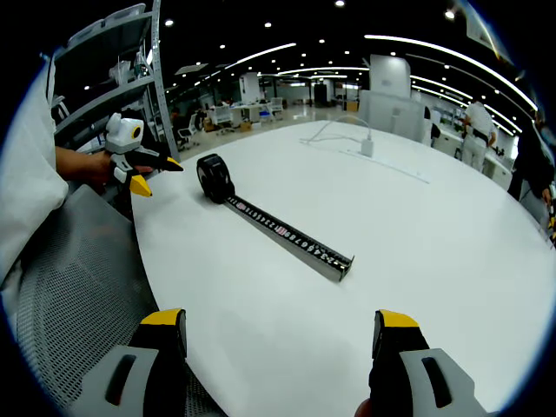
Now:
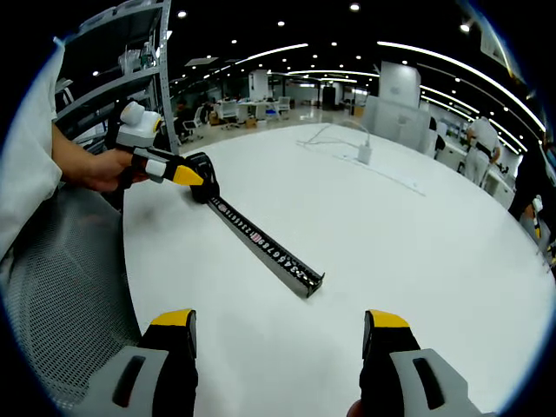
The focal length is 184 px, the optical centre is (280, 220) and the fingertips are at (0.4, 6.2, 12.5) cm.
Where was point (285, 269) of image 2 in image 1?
[316, 257]
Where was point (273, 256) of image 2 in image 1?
[301, 246]
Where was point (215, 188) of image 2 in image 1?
[230, 187]
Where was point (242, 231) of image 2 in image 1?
[266, 226]
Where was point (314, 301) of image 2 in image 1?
[345, 284]
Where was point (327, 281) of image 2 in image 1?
[355, 264]
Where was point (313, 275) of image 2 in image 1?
[343, 260]
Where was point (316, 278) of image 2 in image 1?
[346, 262]
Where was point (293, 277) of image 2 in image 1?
[324, 263]
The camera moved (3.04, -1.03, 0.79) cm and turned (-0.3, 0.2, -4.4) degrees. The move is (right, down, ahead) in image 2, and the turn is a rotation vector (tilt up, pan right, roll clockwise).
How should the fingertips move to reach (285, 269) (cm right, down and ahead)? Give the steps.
In image 1: (316, 257)
Lens distortion: small
With the camera's turn undone = (316, 257) rotated by (0.3, -0.2, 4.4) degrees = (312, 259)
Disparity in x = 312 - 285 = 27 px
Pixels from centre = 312 - 280 = 32 px
Depth = (focal length · move right - pixels from centre · move ahead) / disparity = (184 · 3.04 - 32 · 0.79) / 27 = (559.36 - 25.28) / 27 = 534.08 / 27 = 19.8 cm
Right of the camera ≈ 0.5 cm
Down from the camera ≈ 5.5 cm
Offset = (right, down, depth) - fingertips = (0.5, 5.5, 19.8) - (0.4, 6.2, 12.5) = (0.1, -0.7, 7.3) cm
Would closing now pinch that exact spot? no
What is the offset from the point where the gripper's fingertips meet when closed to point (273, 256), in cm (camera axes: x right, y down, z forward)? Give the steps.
In image 1: (301, 246)
Lens distortion: small
With the camera's turn undone = (301, 246) rotated by (0.3, -0.2, 4.4) degrees = (298, 247)
Disparity in x = 298 - 273 = 25 px
Pixels from centre = 298 - 280 = 18 px
Depth = (focal length · move right - pixels from centre · move ahead) / disparity = (184 · 3.04 - 18 · 0.79) / 25 = (559.36 - 14.22) / 25 = 545.14 / 25 = 21.8 cm
Right of the camera ≈ -0.9 cm
Down from the camera ≈ 4.4 cm
Offset = (right, down, depth) - fingertips = (-0.9, 4.4, 21.8) - (0.4, 6.2, 12.5) = (-1.3, -1.8, 9.3) cm
Would closing now pinch that exact spot? no
